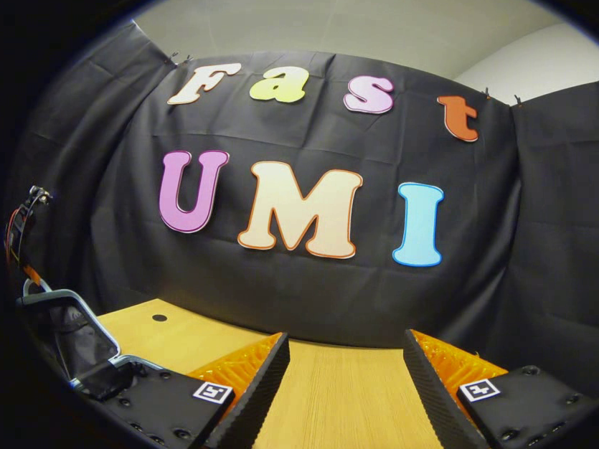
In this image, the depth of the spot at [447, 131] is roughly 682 mm.
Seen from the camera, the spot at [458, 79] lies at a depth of 1430 mm.
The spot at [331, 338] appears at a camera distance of 664 mm.
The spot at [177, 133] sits 751 mm from the camera.
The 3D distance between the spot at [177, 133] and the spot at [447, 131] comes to 1048 mm.
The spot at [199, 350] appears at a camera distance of 504 mm.
